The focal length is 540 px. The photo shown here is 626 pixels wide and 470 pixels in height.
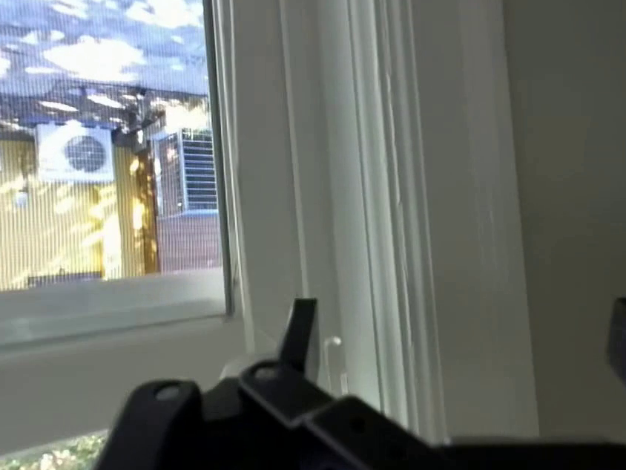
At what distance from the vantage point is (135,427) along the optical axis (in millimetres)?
100

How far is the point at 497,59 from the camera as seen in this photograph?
0.329 metres

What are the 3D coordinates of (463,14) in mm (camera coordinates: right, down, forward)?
(89, -130, 317)

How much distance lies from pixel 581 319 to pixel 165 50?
0.328 meters

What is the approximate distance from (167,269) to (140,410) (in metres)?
0.194

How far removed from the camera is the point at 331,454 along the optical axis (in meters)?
0.086

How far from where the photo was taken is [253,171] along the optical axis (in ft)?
0.953

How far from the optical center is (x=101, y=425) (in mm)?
236

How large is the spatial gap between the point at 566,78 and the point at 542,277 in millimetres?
152

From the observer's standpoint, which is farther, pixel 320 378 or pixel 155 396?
pixel 320 378

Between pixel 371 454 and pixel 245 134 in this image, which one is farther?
pixel 245 134

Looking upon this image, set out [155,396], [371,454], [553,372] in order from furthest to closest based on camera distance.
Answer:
[553,372] → [155,396] → [371,454]

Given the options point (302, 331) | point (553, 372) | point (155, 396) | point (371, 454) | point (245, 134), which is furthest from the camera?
point (553, 372)

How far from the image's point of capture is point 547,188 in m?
0.365

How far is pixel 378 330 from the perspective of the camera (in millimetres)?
292

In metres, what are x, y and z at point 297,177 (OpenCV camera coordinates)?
(-0.008, -0.031, 0.301)

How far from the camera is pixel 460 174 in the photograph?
30.7cm

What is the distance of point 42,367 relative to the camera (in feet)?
0.743

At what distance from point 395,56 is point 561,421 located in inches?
10.32

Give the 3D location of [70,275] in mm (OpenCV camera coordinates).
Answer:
(-114, 19, 271)

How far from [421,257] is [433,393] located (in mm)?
73

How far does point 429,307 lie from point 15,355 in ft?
0.622

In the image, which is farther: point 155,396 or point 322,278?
point 322,278
